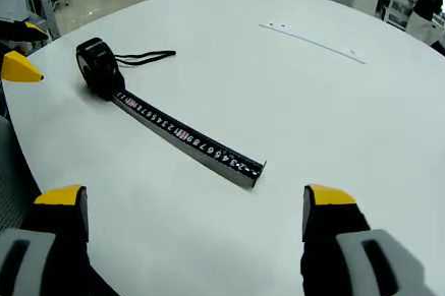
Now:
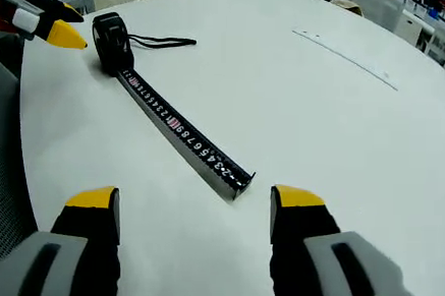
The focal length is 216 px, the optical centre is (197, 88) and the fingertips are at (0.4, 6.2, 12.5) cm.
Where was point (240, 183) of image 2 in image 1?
[255, 172]
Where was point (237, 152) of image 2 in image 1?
[243, 147]
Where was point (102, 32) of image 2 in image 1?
[90, 59]
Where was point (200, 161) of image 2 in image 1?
[216, 162]
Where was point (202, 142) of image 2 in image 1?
[213, 146]
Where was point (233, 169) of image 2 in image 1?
[246, 162]
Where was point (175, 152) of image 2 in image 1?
[191, 159]
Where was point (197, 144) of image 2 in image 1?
[209, 149]
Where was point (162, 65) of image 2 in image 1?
[152, 81]
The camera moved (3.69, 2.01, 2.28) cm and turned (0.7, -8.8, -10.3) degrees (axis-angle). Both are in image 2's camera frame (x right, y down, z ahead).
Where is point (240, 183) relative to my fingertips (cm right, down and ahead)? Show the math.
Same point in image 1: (255, 172)
Lens distortion: significant, but it mostly cancels in the depth
With the camera's turn undone = (255, 172) rotated by (-0.7, 8.8, 10.3) degrees = (275, 192)
Disparity in x = 275 − 240 = 35 px
Pixels from centre = 275 − 197 = 78 px
Depth = (focal length × move right − pixels from centre × move ahead) ÷ disparity = (216 × 3.69 − 78 × 2.28) ÷ 35 = (797.04 − 177.84) ÷ 35 = 619.2 ÷ 35 = 17.7 cm
Right of the camera ≈ 3.9 cm
Down from the camera ≈ 8.5 cm
Offset = (right, down, depth) − fingertips = (3.9, 8.5, 17.7) − (0.4, 6.2, 12.5) = (3.5, 2.3, 5.2) cm
If I closed now, would that point be between the fingertips? no
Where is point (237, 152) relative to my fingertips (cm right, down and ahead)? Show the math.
Same point in image 1: (243, 147)
Lens distortion: small
With the camera's turn undone = (243, 147) rotated by (-0.7, 8.8, 10.3) degrees = (267, 163)
Disparity in x = 267 − 237 = 30 px
Pixels from centre = 267 − 197 = 70 px
Depth = (focal length × move right − pixels from centre × move ahead) ÷ disparity = (216 × 3.69 − 70 × 2.28) ÷ 30 = (797.04 − 159.6) ÷ 30 = 637.44 ÷ 30 = 21.2 cm
Right of the camera ≈ 4.2 cm
Down from the camera ≈ 6.5 cm
Offset = (right, down, depth) − fingertips = (4.2, 6.5, 21.2) − (0.4, 6.2, 12.5) = (3.8, 0.3, 8.7) cm
If I closed now, would that point be between the fingertips? no
